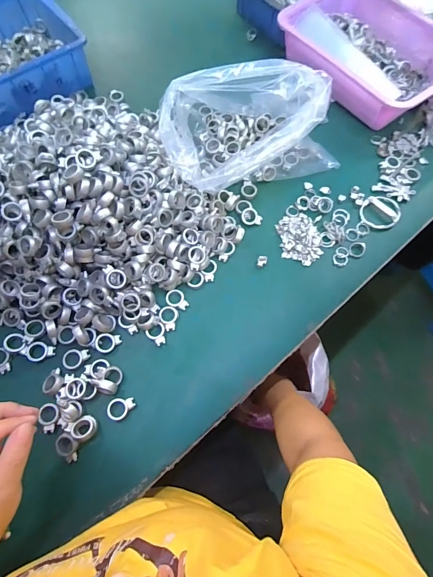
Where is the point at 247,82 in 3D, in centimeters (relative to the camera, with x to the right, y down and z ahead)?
(4.2, -27.7, 43.5)

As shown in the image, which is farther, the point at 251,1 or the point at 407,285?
the point at 407,285

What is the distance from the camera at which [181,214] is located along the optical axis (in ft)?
1.553

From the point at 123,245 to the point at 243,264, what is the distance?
179mm

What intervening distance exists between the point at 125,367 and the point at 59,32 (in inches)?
27.65

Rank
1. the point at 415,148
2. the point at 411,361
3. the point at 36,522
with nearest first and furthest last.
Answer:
1. the point at 36,522
2. the point at 415,148
3. the point at 411,361

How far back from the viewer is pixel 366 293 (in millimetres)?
1105

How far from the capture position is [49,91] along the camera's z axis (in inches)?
23.31

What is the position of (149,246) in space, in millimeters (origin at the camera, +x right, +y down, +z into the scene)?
(-95, -60, 458)

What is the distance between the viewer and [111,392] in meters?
0.415

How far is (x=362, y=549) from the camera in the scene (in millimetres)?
214

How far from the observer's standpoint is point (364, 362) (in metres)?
1.090

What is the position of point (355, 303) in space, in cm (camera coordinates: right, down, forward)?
(46.7, 5.1, 108.9)

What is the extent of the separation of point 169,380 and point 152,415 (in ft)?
0.161

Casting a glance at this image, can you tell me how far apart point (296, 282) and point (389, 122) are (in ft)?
1.186

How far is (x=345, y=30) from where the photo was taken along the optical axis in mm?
607

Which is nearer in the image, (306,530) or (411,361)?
(306,530)

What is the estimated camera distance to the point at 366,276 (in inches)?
19.15

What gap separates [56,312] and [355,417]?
3.133ft

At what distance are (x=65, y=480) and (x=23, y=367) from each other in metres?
0.155

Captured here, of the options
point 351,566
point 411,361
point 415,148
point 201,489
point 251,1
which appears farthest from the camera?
point 411,361

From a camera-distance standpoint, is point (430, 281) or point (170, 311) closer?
point (170, 311)

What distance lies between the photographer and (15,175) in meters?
0.443
